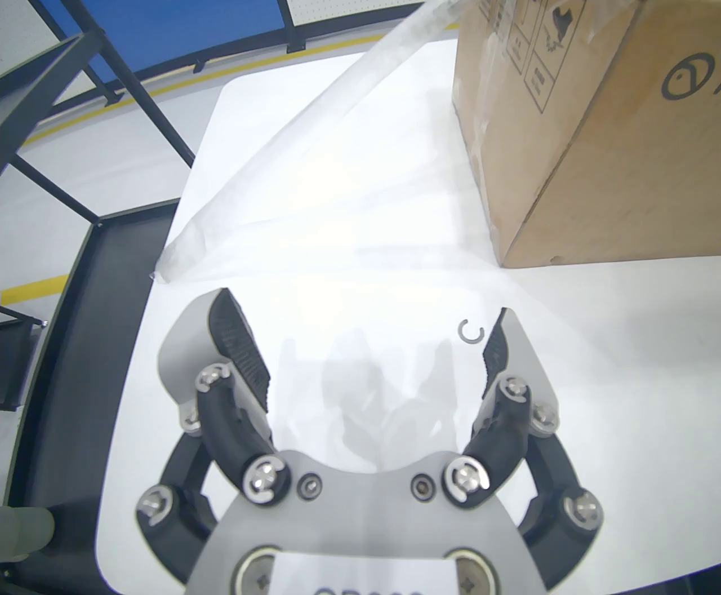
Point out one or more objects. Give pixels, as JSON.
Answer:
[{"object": "small C-shaped ring", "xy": [472, 331]}]

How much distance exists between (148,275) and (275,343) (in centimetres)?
56.6

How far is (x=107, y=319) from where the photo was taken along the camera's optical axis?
54.3 cm

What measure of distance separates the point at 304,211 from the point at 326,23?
2.317 m

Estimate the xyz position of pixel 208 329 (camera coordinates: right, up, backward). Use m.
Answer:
(-0.049, -0.010, -0.081)

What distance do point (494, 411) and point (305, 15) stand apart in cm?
253.1

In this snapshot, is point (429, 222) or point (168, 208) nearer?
point (429, 222)

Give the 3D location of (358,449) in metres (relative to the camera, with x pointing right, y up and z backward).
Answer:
(-0.006, -0.098, -0.173)

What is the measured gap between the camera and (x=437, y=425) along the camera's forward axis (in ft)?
0.565

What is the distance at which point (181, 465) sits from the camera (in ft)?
0.230

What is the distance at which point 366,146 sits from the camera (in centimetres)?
29.3

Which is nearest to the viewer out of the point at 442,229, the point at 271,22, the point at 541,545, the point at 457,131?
the point at 541,545

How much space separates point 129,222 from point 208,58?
2008 millimetres

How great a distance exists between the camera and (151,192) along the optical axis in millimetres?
1334

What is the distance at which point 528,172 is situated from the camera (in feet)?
0.504

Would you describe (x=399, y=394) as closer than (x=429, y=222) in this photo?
Yes

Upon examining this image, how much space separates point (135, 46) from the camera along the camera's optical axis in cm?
166.6

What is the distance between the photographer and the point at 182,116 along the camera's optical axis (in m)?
1.618
